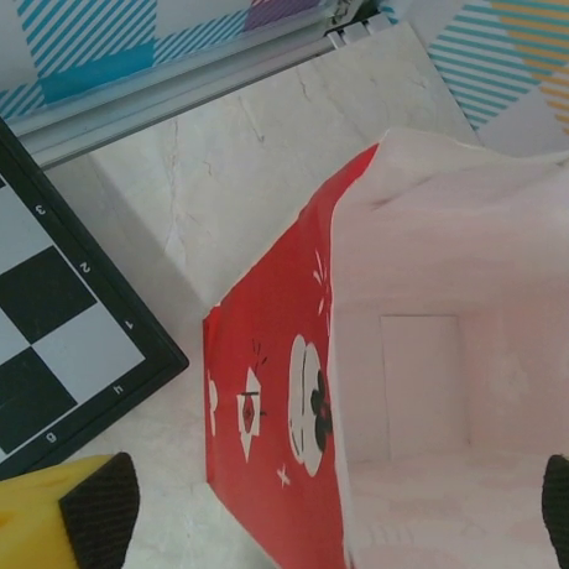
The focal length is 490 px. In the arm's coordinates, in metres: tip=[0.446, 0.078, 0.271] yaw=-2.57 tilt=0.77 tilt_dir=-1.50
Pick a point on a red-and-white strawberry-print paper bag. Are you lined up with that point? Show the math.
Red-and-white strawberry-print paper bag: at (443, 372)
Spot straight below the gripper: (178, 425)
Offset right in the image: about 0.204 m
Offset up in the image: about 0.036 m
Image right, in the arm's axes = (cos(yaw), sin(yaw)) = (cos(-2.57), sin(-2.57)) = (-0.841, -0.541)
Image up, in the arm's axes = (-sin(yaw), cos(yaw)) = (0.541, -0.841)
Move = offset right * image right + offset up * image up = 0.204 * (-0.841, -0.541) + 0.036 * (0.541, -0.841) = (-0.152, -0.141) m
New position = tip + move = (0.446, 0.078) + (-0.152, -0.141) = (0.294, -0.063) m
Length of the move = sqrt((-0.152)^2 + (-0.141)^2) = 0.207 m
Lined up (within 0.02 m)? 0.207 >= 0.02, so no
